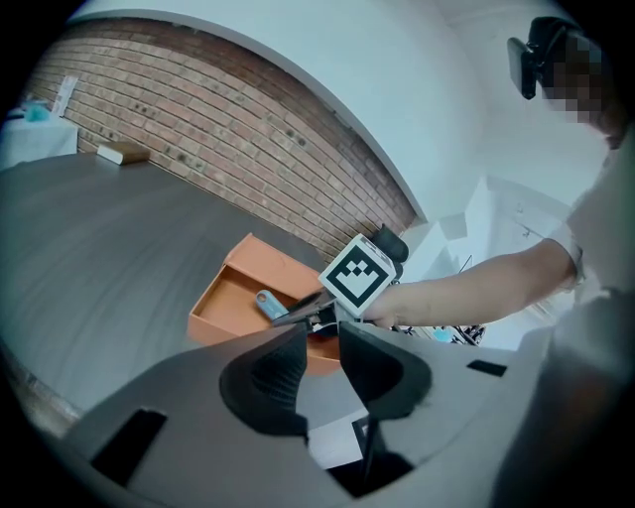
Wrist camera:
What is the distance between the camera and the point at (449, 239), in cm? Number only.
116.1
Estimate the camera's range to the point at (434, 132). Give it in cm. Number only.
67.5
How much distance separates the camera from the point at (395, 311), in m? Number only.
0.197
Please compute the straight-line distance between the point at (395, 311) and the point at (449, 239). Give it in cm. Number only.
149.7
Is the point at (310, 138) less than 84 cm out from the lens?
Yes
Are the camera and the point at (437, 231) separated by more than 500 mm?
Yes
